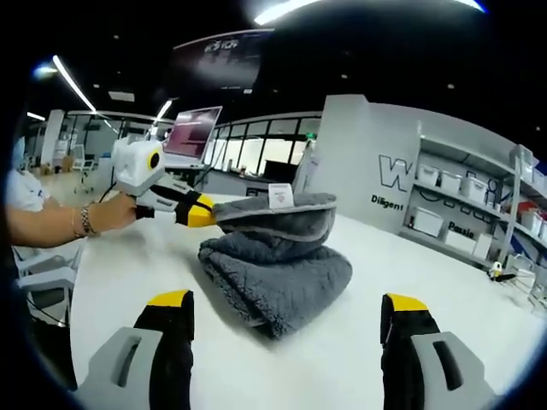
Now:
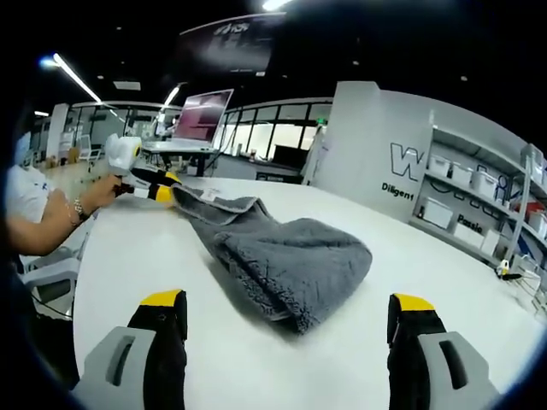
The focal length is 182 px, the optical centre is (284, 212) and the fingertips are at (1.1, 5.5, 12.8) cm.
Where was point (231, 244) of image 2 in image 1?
[214, 258]
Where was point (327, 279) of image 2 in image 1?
[302, 289]
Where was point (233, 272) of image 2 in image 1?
[216, 283]
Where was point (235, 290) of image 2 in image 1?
[217, 299]
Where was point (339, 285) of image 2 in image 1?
[316, 295]
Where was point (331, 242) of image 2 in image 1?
[310, 255]
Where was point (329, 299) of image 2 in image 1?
[304, 307]
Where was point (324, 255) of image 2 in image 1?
[302, 267]
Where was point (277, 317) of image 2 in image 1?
[254, 323]
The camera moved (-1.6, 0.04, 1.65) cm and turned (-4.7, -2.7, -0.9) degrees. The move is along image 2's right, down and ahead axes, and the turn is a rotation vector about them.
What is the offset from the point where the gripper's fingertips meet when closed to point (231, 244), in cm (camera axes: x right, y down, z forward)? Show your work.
In image 1: (214, 258)
Lens distortion: small
Corrected for the turn = (214, 258) rotated by (4.7, 2.7, 0.9) degrees = (224, 241)
Parallax in x = 224 − 231 = -7 px, too small to triangulate
Depth ≈ 18.7 cm
Right of the camera ≈ -5.7 cm
Down from the camera ≈ 3.4 cm
From the fingertips = (right, down, depth) − fingertips = (-5.7, 3.4, 18.7) − (1.1, 5.5, 12.8) = (-6.8, -2.1, 5.9) cm
Between the fingers? no
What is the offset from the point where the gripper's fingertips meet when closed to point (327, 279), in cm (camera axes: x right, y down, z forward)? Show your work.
In image 1: (302, 289)
Lens distortion: too large to triangulate
Depth ≈ 17.1 cm
Right of the camera ≈ 4.3 cm
Down from the camera ≈ 6.8 cm
From the fingertips = (right, down, depth) − fingertips = (4.3, 6.8, 17.1) − (1.1, 5.5, 12.8) = (3.2, 1.3, 4.3) cm
Between the fingers? no
